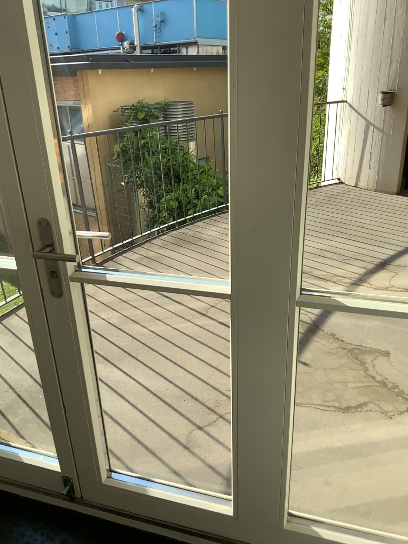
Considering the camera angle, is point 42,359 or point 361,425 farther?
point 361,425

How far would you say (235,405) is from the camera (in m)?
1.25

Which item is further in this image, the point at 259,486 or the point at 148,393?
the point at 148,393

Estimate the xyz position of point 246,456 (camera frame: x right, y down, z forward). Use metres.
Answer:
(0.12, 0.54, 1.32)

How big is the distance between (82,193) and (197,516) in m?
1.90

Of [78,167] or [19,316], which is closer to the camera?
[19,316]

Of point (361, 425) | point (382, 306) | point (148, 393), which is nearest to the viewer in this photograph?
point (382, 306)

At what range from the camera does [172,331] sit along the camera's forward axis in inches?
105

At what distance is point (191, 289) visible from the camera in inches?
46.6

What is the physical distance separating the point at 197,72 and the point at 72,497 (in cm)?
342

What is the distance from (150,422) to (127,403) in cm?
18

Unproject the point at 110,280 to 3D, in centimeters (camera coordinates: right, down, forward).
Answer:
(-26, 3, 124)

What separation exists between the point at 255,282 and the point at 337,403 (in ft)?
4.23

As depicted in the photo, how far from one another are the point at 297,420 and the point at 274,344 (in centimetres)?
103

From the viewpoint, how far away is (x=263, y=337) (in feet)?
3.74

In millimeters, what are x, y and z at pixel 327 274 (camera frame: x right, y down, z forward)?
(644, 20, 2375)

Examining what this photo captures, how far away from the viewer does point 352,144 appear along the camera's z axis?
2154mm

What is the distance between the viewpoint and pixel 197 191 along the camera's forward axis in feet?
13.7

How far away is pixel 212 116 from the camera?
13.5 feet

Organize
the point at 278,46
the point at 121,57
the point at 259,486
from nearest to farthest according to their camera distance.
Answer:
1. the point at 278,46
2. the point at 259,486
3. the point at 121,57

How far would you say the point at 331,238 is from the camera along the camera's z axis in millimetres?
2324

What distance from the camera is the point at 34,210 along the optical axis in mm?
1193

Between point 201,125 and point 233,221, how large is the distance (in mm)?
3299
